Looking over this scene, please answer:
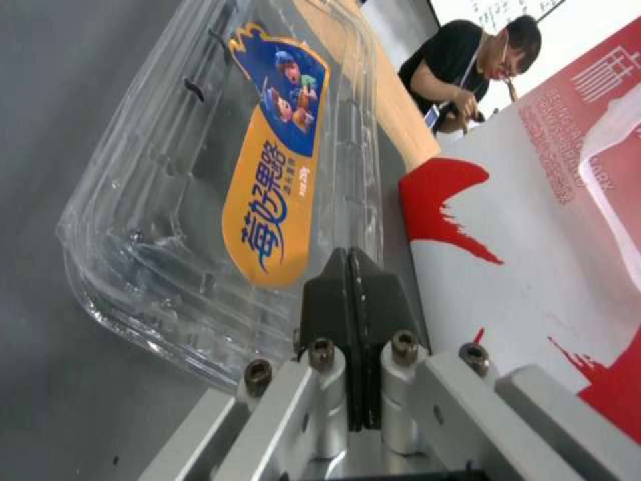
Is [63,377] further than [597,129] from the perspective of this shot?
No

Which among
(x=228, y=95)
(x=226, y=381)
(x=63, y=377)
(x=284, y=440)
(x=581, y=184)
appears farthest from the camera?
(x=581, y=184)

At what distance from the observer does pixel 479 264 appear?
0.295 metres

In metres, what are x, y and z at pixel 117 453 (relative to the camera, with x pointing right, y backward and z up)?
(-0.061, -0.099, -0.047)

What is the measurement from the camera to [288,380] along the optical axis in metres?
0.086

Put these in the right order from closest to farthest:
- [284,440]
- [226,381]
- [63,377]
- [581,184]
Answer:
[284,440] < [63,377] < [226,381] < [581,184]

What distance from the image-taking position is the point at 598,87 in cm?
26.9

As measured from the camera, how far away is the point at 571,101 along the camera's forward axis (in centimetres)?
28.1

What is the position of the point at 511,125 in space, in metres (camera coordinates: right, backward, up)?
(0.190, -0.313, 0.091)

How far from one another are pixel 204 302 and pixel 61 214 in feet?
0.196

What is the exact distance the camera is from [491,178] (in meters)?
0.309

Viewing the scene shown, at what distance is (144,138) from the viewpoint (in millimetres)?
149

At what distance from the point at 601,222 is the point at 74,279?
321 mm

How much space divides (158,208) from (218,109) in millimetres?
70

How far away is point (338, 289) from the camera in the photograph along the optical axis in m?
0.121

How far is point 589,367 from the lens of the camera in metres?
0.224

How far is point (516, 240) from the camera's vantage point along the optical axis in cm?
27.7

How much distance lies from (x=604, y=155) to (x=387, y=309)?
248 mm

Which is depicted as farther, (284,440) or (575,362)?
(575,362)

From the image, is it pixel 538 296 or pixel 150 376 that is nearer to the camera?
pixel 150 376

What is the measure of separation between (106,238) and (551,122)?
34.4 cm

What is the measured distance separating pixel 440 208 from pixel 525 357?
13.6 centimetres

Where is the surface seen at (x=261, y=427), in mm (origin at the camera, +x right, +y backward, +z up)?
(-13, -73, -30)
